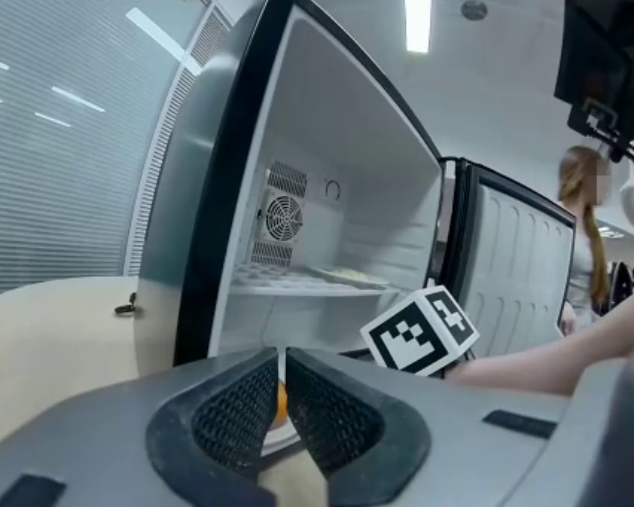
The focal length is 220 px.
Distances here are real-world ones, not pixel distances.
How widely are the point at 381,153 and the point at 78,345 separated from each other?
0.634 meters

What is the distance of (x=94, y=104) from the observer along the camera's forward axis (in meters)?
0.544

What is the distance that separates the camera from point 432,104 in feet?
7.731

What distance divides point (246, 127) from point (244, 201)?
4.6 centimetres

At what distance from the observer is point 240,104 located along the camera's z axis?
11.1 cm

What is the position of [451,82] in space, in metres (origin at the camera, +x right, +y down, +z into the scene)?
(1.772, -2.061, 2.216)

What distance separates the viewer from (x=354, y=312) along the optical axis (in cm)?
46.8

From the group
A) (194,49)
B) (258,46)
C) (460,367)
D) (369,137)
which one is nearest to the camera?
(258,46)

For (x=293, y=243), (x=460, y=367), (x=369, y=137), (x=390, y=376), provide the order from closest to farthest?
(x=390, y=376)
(x=460, y=367)
(x=369, y=137)
(x=293, y=243)

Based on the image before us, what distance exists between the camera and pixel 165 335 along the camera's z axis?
0.438 feet

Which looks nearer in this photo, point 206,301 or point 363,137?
point 206,301

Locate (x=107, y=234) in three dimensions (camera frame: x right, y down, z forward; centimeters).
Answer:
(-97.8, -7.5, 78.2)

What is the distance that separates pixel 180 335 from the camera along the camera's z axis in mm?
114

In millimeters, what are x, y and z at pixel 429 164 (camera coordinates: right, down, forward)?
(199, -151, 363)

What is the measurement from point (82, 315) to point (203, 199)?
520 mm

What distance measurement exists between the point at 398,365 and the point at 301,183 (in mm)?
342

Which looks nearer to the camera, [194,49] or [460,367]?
[460,367]

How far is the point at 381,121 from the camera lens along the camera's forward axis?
0.264 meters

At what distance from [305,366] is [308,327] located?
0.416 metres

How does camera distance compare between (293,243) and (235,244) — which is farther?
(293,243)

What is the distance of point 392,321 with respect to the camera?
19.4 cm

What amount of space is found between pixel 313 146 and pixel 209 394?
1.252ft

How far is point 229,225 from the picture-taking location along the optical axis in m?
0.123
